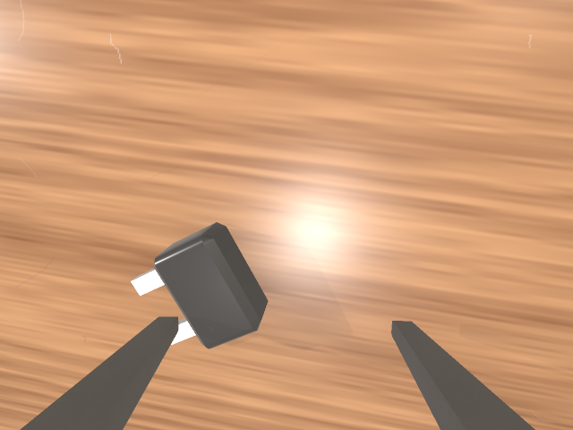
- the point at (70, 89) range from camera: 119 mm
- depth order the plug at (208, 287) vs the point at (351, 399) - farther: the point at (351, 399)
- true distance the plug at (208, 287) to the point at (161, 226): 33 mm
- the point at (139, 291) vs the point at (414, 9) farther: the point at (139, 291)
